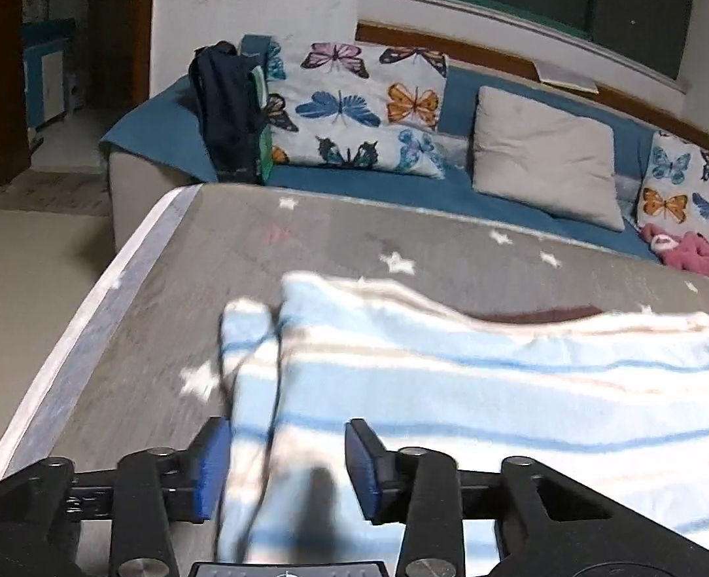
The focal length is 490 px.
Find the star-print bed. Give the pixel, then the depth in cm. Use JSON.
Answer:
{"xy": [354, 236], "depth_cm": 40.5}

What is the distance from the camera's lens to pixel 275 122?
144.3 cm

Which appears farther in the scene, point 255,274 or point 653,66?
point 653,66

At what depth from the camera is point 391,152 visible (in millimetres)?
1513

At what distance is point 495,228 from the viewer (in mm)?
475

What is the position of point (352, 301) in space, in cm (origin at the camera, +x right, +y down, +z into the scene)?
(-0.1, 0.7, 27.2)

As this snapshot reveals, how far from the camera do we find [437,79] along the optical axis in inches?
61.69

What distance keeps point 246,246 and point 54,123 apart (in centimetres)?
301.1

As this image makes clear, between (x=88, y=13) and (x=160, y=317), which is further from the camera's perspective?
(x=88, y=13)

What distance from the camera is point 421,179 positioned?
1559 millimetres

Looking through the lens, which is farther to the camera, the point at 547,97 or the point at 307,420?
the point at 547,97

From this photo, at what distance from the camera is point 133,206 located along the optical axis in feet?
3.517

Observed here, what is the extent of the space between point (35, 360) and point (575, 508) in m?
1.285

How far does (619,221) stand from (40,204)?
226.0 cm

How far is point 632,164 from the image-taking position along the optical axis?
1747 millimetres

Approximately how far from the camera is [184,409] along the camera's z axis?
0.715ft

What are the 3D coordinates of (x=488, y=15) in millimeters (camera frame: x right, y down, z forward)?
(693, -1327, 2078)

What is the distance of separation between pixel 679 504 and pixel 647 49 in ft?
9.900
